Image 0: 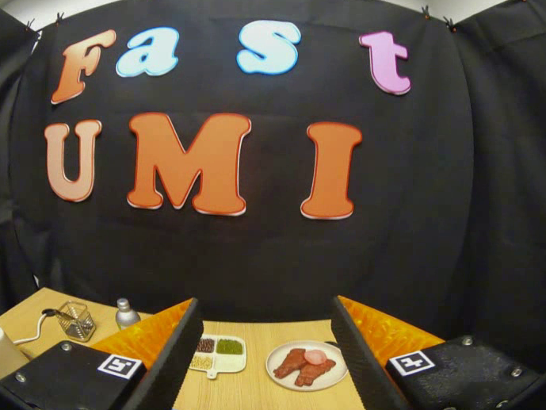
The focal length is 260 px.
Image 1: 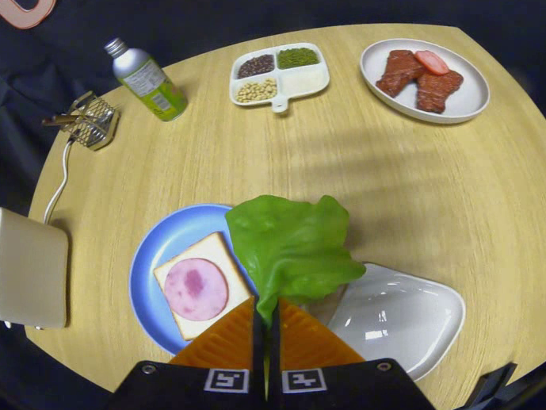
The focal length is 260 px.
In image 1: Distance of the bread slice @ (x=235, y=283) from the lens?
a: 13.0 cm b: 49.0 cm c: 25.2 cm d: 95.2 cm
c

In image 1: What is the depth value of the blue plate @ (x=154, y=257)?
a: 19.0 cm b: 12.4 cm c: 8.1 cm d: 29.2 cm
d

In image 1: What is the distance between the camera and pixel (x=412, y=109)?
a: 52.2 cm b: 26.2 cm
b

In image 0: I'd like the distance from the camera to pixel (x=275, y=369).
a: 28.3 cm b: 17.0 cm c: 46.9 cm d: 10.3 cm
c

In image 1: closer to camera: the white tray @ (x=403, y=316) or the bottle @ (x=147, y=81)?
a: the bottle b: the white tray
b

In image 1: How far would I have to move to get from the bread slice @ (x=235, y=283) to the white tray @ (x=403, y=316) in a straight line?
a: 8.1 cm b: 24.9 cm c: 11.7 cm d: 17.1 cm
d

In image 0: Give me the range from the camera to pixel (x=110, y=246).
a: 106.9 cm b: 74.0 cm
b

